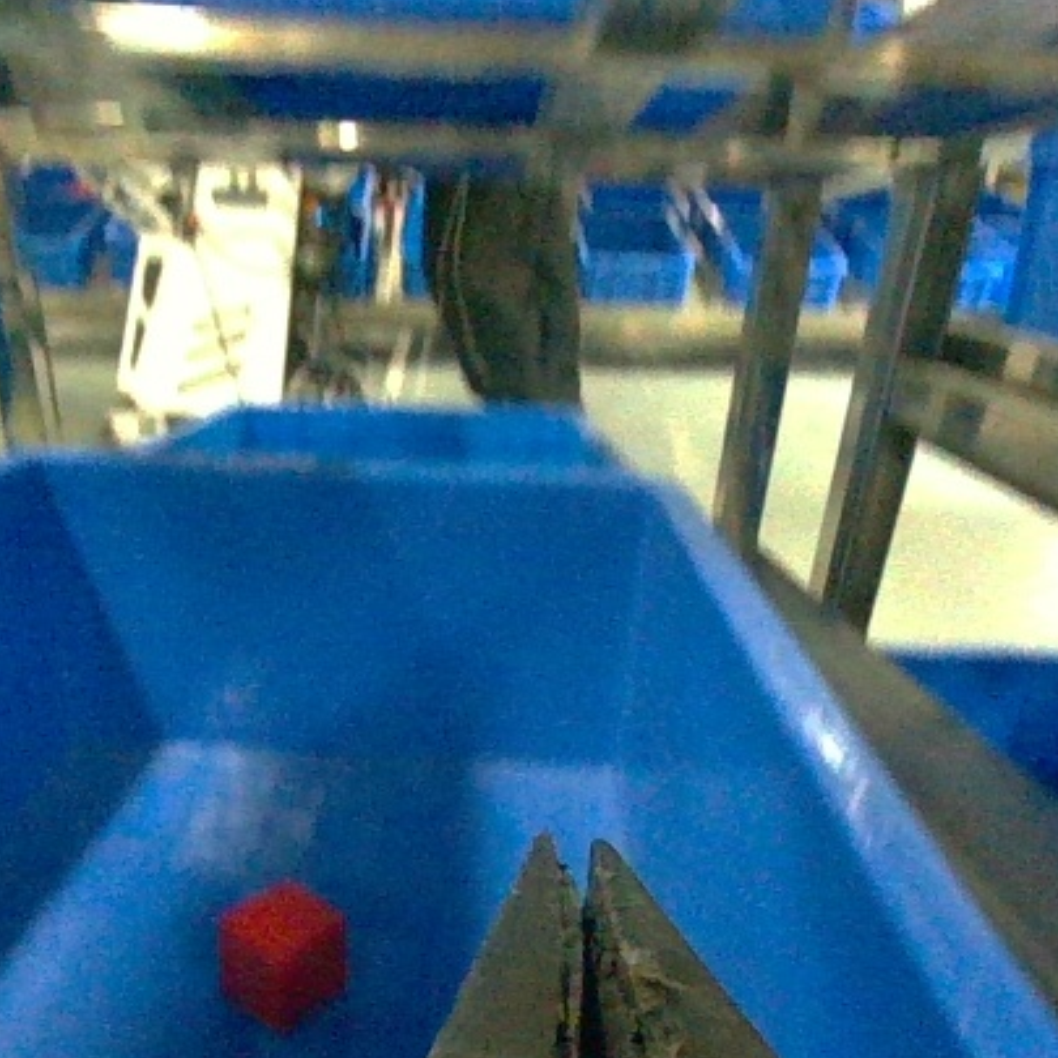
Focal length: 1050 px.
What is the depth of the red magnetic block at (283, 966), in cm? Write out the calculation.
True size ≈ 5.4 cm
Endpoints: (283, 884), (283, 1030)
Size in the image = 1030 − 884 = 146 px
Distance from the camera = focal length × true size ÷ size in the image = 1050 × 5.4 ÷ 146 = 38.8 cm
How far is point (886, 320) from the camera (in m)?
0.874
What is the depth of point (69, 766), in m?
0.575
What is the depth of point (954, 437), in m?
0.787
